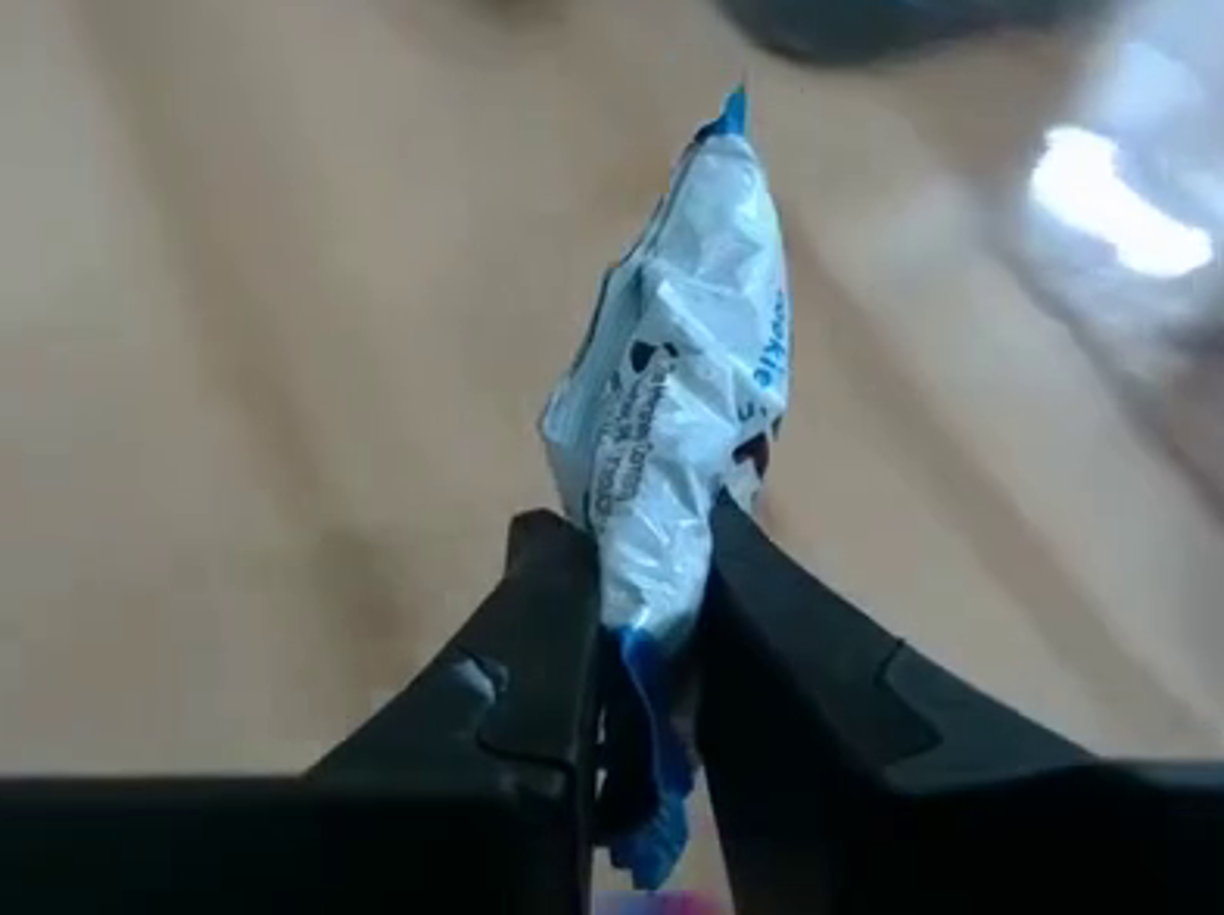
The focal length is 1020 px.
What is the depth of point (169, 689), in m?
0.16
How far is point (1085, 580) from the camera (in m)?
0.18
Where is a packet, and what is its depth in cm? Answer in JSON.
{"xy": [671, 399], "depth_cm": 10.5}
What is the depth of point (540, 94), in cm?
24.6
